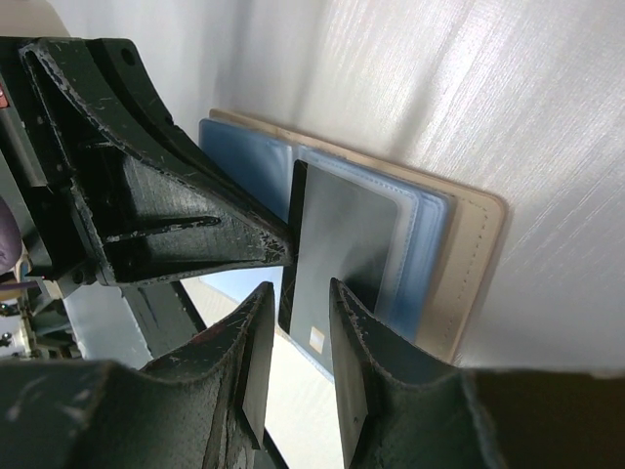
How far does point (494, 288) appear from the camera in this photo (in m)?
0.113

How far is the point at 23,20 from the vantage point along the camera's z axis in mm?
152

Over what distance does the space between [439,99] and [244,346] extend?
0.090 metres

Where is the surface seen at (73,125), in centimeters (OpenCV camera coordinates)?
(-9.2, -4.3, 14.6)

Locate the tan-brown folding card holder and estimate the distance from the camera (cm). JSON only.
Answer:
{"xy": [476, 274], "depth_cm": 11.6}

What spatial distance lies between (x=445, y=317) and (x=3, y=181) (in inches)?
6.56

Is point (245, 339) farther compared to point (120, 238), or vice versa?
point (120, 238)

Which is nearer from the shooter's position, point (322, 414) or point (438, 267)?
point (438, 267)

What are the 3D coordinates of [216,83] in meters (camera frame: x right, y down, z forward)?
(-0.053, -0.085, 0.211)

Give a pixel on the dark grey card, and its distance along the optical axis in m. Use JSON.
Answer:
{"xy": [342, 244], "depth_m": 0.149}

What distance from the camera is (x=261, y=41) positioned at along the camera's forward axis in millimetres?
175

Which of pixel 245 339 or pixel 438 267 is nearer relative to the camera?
pixel 245 339

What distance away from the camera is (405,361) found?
7.6 cm

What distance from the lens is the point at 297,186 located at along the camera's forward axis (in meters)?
0.163

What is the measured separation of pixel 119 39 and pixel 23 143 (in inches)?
2.45

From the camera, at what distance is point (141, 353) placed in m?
0.425

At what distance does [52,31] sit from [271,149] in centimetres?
10.3

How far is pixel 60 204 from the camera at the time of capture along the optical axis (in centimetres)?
15.6

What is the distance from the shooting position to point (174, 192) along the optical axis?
0.160 metres
